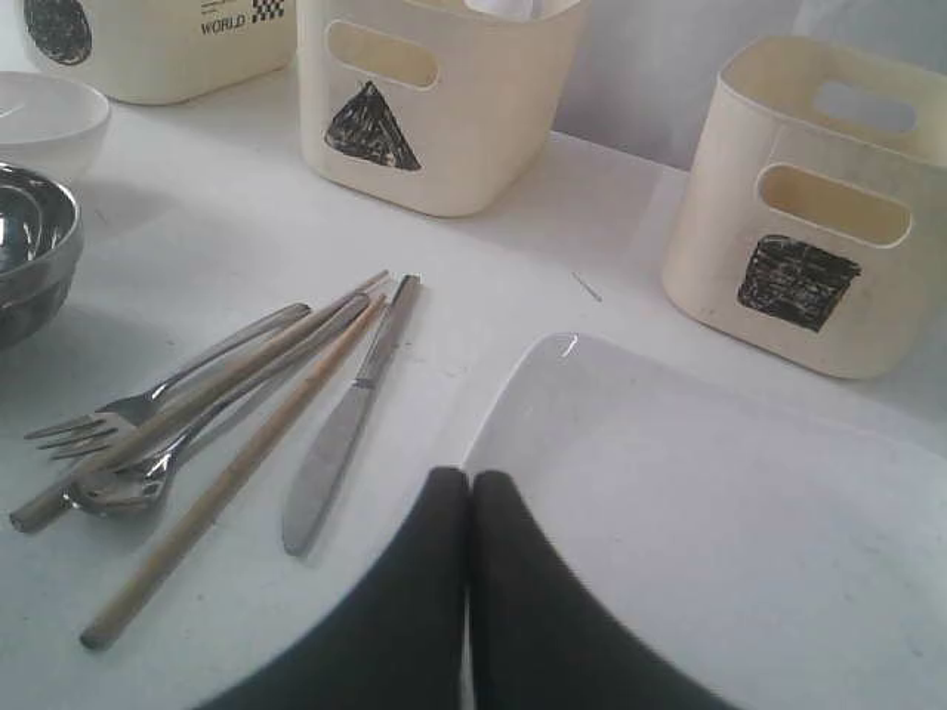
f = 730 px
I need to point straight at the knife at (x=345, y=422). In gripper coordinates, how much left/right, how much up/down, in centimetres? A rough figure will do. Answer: The gripper should go 6 cm left and 10 cm down.
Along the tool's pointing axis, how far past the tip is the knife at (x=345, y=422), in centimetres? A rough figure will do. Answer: 23 cm ahead.
